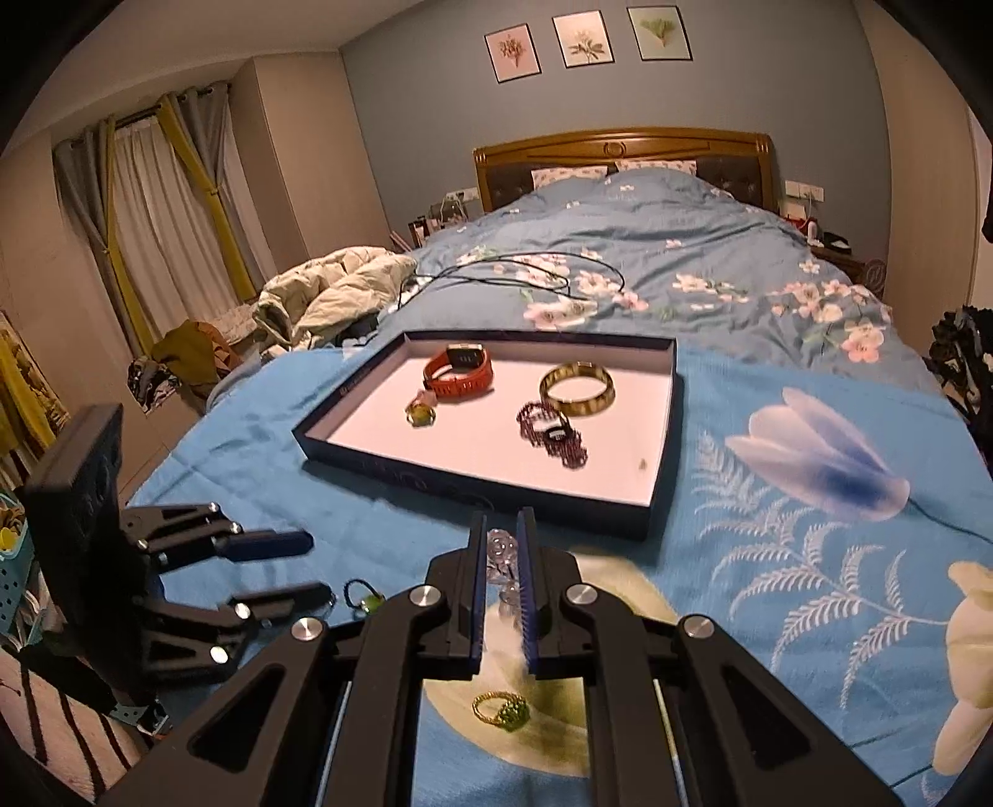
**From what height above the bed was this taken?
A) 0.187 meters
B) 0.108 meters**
A

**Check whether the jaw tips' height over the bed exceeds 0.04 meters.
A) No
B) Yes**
B

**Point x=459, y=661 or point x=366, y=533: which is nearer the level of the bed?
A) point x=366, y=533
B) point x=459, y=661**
A

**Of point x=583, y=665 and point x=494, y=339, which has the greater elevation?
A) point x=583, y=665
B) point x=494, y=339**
A

